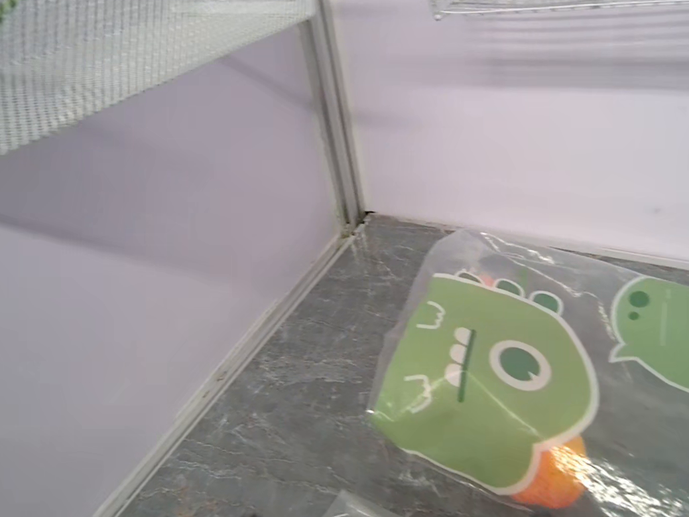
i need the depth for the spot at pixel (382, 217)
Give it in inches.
Roughly 25.8 inches.
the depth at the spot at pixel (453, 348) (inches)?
Roughly 13.0 inches.
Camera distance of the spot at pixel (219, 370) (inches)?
Roughly 18.7 inches.
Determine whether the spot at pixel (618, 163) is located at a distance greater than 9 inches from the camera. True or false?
True.
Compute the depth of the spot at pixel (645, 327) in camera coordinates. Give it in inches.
Roughly 13.1 inches.
